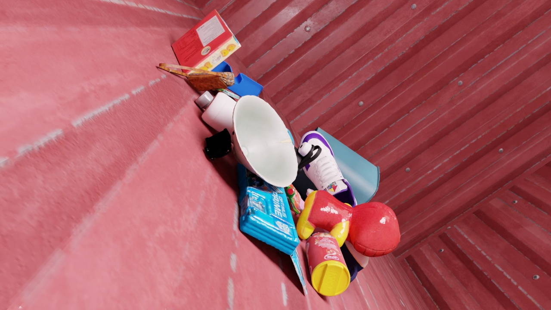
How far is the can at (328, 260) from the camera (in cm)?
73.0
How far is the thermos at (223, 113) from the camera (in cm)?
78.9
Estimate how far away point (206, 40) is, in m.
0.92
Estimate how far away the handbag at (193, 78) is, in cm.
81.5
